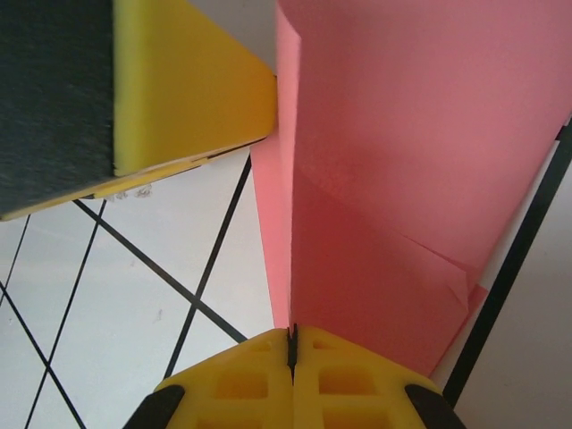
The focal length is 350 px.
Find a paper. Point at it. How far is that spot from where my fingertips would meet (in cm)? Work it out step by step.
Where the fingertips would meet: pixel (293, 348), depth ≈ 9.3 cm
Paper: pixel (424, 115), depth ≈ 10.5 cm
Forward = object depth - fingertip depth = 10.5 - 9.3 = 1.2 cm
Right of the fingertips ≈ 3.9 cm
Down from the fingertips ≈ -6.5 cm
Total distance = √(forward² + right² + down²) = √(1.2² + 3.9² + (-6.5)²) = 7.7 cm
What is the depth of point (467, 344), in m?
0.093
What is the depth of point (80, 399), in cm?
19.3
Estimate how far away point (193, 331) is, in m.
0.152
